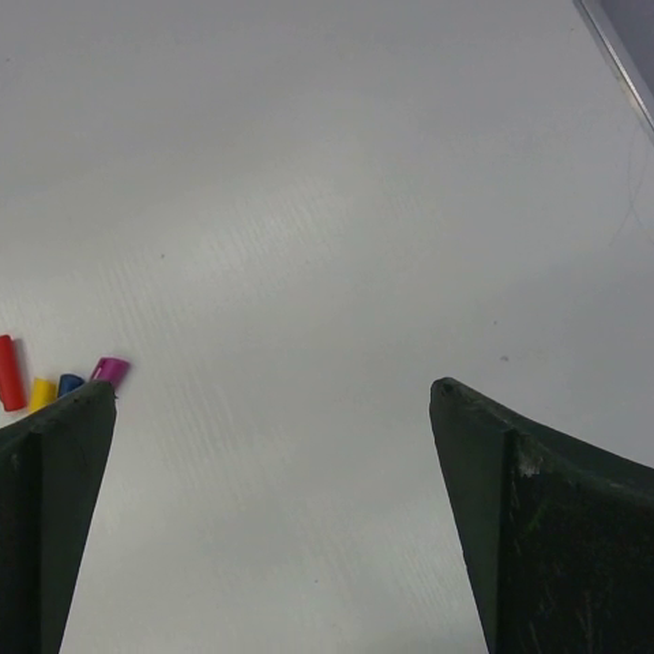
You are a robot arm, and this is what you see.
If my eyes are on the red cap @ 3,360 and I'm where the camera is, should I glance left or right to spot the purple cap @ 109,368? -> right
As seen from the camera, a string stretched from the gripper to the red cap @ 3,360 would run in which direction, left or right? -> left
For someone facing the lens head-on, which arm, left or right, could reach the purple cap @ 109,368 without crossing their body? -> right
